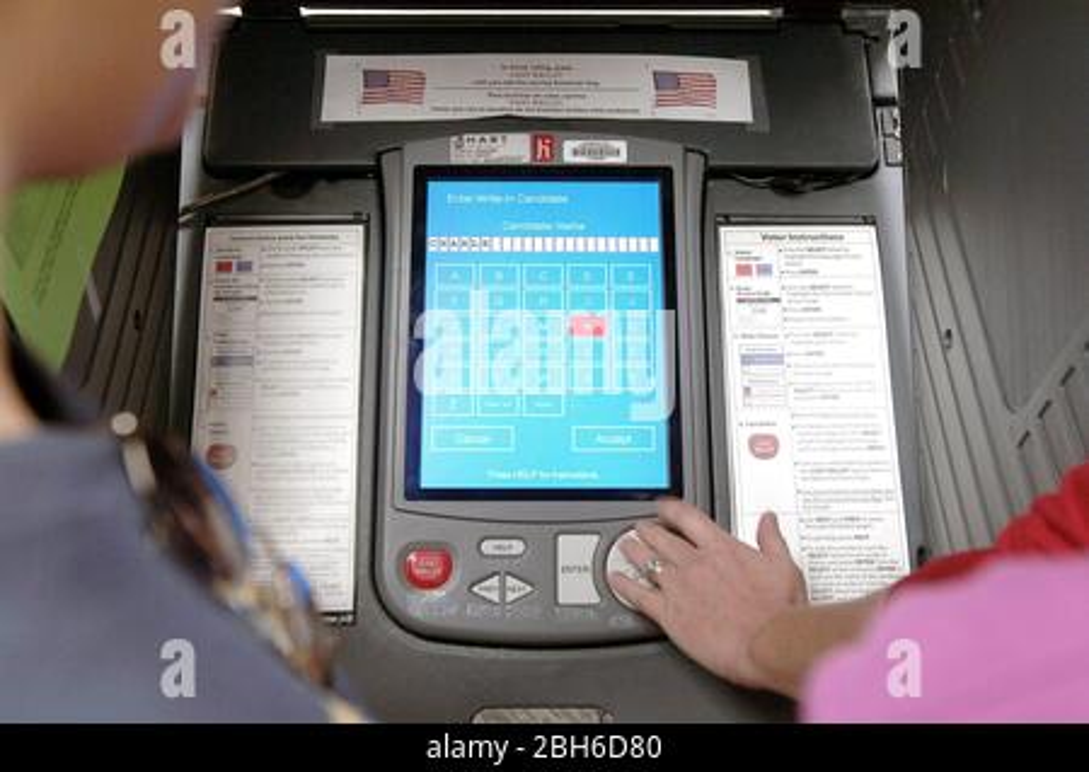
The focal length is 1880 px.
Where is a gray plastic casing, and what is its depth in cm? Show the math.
Position in the image: (526, 516)
Edges: (482, 642), (589, 139)
Span in the image = sqrt((589 - 482)**2 + (642 - 139)**2) = 514 px
True span ~ 36.0 cm
Depth = focal length * true span / span in the image = 1880 * 36.0 / 514 = 131.7 cm
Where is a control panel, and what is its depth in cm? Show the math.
Position in the image: (533, 381)
Edges: (504, 642), (562, 134)
Span in the image = sqrt((562 - 504)**2 + (642 - 134)**2) = 511 px
True span ~ 36.2 cm
Depth = focal length * true span / span in the image = 1880 * 36.2 / 511 = 133.2 cm
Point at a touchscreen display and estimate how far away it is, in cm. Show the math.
Position in the image: (543, 340)
Edges: (538, 497), (548, 177)
Span in the image = sqrt((548 - 538)**2 + (497 - 177)**2) = 320 px
True span ~ 22.7 cm
Depth = focal length * true span / span in the image = 1880 * 22.7 / 320 = 133.4 cm
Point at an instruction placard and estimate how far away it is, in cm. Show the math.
Position in the image: (536, 88)
Edges: (327, 88), (748, 88)
Span in the image = 748 - 327 = 421 px
True span ~ 31.5 cm
Depth = focal length * true span / span in the image = 1880 * 31.5 / 421 = 140.7 cm
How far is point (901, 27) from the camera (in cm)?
143.7
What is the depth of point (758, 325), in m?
1.373
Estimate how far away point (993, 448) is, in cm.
130.5
